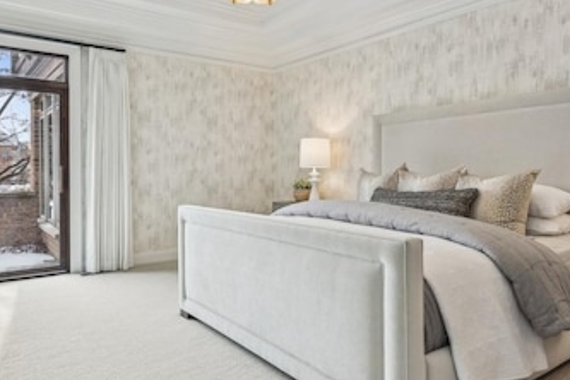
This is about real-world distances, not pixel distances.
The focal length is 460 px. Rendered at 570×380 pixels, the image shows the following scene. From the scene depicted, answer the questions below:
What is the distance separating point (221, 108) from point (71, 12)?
6.23ft

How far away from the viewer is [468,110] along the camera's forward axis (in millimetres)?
3602

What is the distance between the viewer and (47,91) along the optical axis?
4278 millimetres

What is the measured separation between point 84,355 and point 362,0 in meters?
3.57

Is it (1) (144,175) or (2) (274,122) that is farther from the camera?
(2) (274,122)

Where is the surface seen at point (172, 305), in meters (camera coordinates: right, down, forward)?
(-0.86, 0.85, 3.41)

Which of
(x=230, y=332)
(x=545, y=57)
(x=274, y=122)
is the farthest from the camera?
(x=274, y=122)

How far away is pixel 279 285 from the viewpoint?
2187 mm

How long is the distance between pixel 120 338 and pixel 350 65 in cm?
338

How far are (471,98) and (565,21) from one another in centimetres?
79

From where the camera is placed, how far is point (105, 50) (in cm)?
442

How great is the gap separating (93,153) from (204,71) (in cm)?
160

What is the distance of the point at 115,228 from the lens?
4530 mm

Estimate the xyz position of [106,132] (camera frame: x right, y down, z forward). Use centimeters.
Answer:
(-179, -58, 445)

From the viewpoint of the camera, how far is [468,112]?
11.8 feet

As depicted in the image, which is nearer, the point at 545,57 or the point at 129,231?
the point at 545,57

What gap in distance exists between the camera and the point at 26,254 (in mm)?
4318

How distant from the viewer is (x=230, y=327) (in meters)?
2.61

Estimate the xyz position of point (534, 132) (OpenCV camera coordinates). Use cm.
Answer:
(170, -40, 323)

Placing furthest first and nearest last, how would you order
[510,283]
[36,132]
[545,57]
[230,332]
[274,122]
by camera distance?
[274,122], [36,132], [545,57], [230,332], [510,283]

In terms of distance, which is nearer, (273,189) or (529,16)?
(529,16)

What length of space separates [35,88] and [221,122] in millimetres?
1997

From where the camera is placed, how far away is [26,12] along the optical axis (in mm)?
3863
